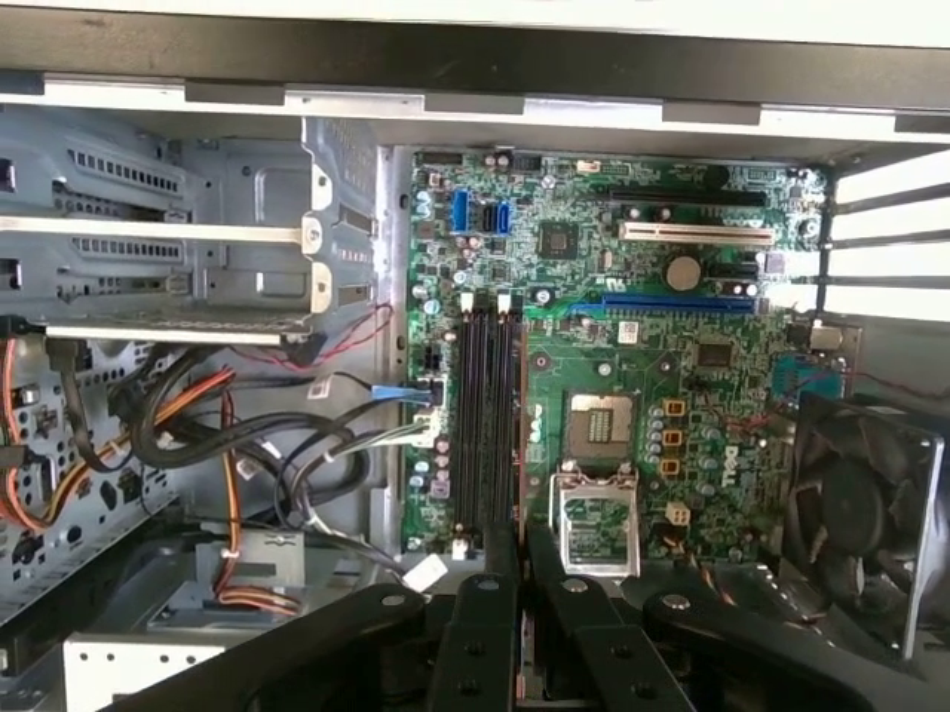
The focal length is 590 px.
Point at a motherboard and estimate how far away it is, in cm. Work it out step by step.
Location: (601, 349)
Edges: (614, 575), (632, 157)
Span in the image = √((632 - 614)² + (575 - 157)²) = 418 px
Actual span ≈ 24.6 cm
Depth = focal length × actual span / span in the image = 590 × 24.6 / 418 = 34.7 cm
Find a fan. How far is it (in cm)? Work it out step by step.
Location: (863, 512)
Edges: (856, 620), (883, 406)
Span in the image = √((883 - 856)² + (620 - 406)²) = 216 px
Actual span ≈ 9.7 cm
Depth = focal length × actual span / span in the image = 590 × 9.7 / 216 = 26.5 cm
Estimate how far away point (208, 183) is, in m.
0.348
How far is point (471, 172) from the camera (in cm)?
33.4
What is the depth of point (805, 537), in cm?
30.0
